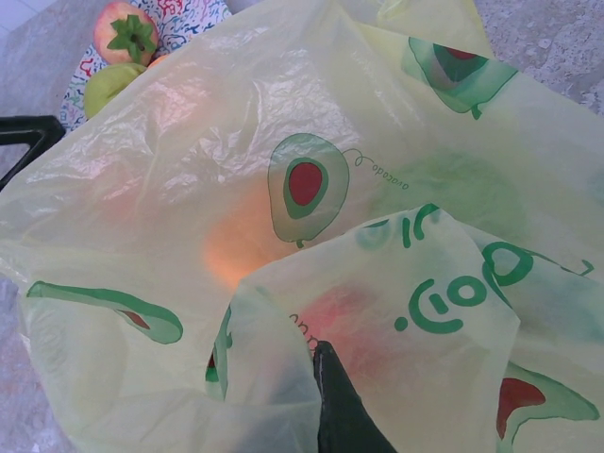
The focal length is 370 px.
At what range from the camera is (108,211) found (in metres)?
0.199

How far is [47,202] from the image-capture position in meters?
0.189

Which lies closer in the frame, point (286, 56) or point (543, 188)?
point (543, 188)

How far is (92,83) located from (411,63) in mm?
247

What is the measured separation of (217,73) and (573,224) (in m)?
0.187

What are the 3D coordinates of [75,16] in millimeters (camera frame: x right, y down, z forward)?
(-292, -267, 462)

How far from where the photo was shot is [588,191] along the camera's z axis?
0.161m

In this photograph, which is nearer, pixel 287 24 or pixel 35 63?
pixel 287 24

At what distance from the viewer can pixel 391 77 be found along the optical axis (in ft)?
0.615

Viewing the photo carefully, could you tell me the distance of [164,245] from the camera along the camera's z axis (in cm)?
20.5

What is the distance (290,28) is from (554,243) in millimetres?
165

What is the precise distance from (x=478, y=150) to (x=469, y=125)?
0.013 metres

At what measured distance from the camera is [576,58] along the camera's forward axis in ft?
0.649

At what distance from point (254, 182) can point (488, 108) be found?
12.4cm

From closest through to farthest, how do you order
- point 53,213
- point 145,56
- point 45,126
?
point 53,213 < point 45,126 < point 145,56

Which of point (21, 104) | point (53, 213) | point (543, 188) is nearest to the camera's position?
point (543, 188)

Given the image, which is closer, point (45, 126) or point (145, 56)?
point (45, 126)

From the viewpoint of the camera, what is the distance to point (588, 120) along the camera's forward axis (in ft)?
0.527

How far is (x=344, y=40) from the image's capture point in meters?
0.189

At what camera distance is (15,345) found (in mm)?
394

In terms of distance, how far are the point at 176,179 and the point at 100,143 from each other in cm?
4.2

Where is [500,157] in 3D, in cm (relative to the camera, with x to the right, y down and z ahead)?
(9.4, -3.4, 17.7)

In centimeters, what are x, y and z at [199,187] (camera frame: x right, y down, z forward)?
(-5.9, -2.2, 20.7)
